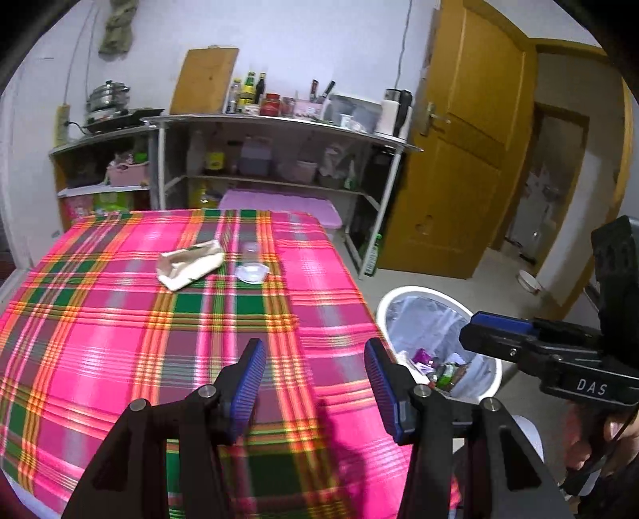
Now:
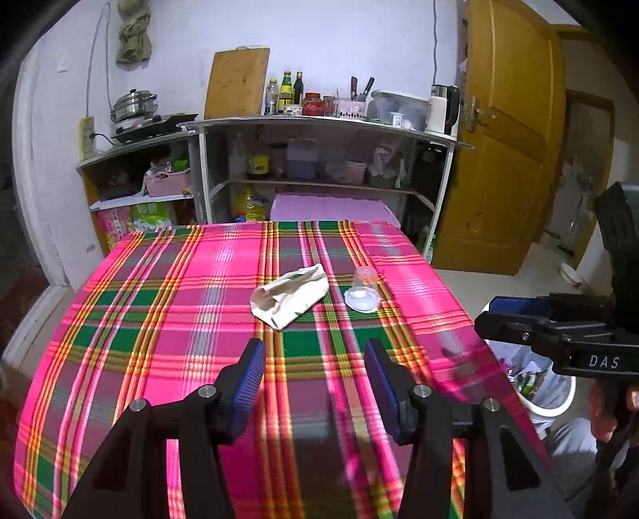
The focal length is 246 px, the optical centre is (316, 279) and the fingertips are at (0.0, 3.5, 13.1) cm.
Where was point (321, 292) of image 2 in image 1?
[215, 264]
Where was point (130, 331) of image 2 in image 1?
[69, 291]
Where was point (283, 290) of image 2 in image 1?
[183, 260]
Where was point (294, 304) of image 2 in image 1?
[190, 271]
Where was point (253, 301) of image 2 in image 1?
[160, 268]
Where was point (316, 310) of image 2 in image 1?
[210, 279]
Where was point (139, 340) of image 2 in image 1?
[74, 297]
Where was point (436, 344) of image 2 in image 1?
[312, 315]
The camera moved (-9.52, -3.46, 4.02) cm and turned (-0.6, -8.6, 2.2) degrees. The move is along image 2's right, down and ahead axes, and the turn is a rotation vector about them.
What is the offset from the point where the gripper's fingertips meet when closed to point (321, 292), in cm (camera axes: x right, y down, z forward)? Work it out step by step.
Same point in image 1: (215, 264)
Lens distortion: too large to triangulate
Depth by eye ≈ 28.5 cm
Right of the camera = (x - centre x) * depth / focal length = (321 - 316) * 28.5 / 246 = 0.6 cm
Down from the camera = (y - centre y) * depth / focal length = (292 - 279) * 28.5 / 246 = 1.5 cm
Offset = (right, down, depth) - fingertips = (0.6, 1.5, 28.5) - (0.0, 3.5, 13.1) = (0.6, -2.0, 15.4) cm
Between the fingers? no
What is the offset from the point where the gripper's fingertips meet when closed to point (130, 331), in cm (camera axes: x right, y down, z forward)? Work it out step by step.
Same point in image 1: (69, 291)
Lens distortion: too large to triangulate
Depth by eye ≈ 22.6 cm
Right of the camera ≈ -22.1 cm
Down from the camera ≈ 6.3 cm
Offset = (right, down, depth) - fingertips = (-22.1, 6.3, 22.6) - (0.0, 3.5, 13.1) = (-22.1, 2.8, 9.5) cm
Between the fingers? no
